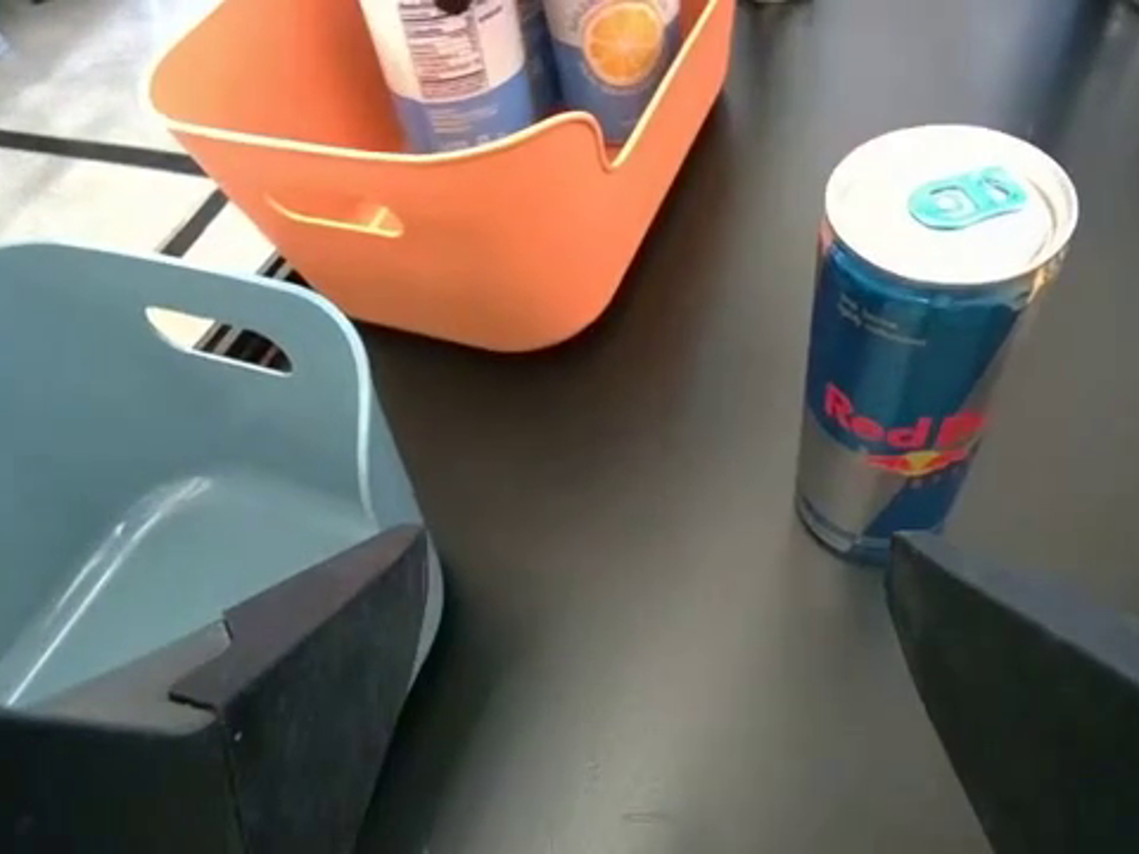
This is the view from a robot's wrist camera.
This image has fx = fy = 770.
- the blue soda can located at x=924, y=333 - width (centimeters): 5
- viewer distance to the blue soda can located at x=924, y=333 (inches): 7
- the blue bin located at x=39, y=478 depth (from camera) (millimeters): 285
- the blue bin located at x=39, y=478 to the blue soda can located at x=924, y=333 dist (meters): 0.31
